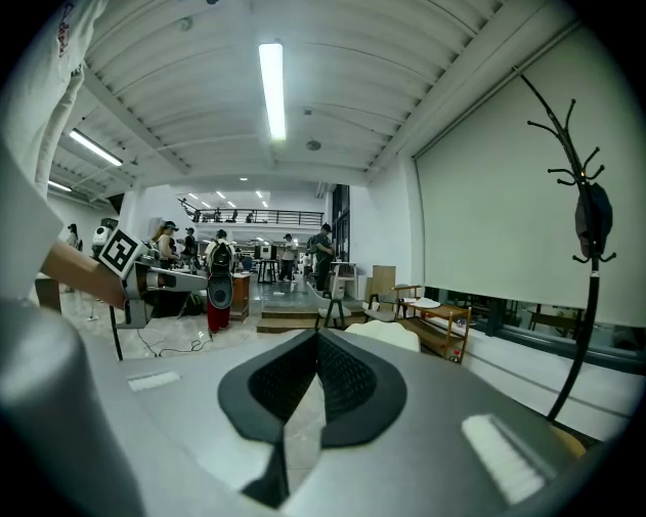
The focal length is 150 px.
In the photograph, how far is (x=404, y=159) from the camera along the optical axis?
1842 mm

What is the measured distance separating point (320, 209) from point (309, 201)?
18.28 inches

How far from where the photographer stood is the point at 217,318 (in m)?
1.82

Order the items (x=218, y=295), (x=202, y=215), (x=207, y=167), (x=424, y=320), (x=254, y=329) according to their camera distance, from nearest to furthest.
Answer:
(x=424, y=320), (x=218, y=295), (x=254, y=329), (x=207, y=167), (x=202, y=215)

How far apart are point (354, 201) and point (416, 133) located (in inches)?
95.23

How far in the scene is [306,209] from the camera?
4.91 metres

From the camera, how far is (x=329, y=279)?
11.071 ft

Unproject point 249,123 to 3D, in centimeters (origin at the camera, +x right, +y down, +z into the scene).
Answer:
(-98.5, -182.8, 153.1)

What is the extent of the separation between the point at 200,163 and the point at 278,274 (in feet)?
11.95

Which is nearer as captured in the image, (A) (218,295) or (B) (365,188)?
(A) (218,295)

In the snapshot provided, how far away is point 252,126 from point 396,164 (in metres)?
2.17

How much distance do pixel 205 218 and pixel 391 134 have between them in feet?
18.74

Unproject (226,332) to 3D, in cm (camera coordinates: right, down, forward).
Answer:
(-131.1, 103.2, 180.6)

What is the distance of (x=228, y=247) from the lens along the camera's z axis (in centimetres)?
201.0

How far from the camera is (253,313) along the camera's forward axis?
2.63 m

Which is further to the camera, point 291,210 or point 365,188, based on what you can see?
point 291,210

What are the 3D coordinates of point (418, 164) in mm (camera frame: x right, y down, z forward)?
(1356, -1309, 1774)

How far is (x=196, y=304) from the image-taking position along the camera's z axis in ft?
6.97

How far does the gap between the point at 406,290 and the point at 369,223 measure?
1.69m

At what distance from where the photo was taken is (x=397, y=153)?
189.8 cm

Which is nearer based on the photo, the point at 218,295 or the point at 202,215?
the point at 218,295

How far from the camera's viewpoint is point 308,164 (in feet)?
8.56

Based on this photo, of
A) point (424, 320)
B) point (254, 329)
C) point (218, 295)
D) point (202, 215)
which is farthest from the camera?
point (202, 215)
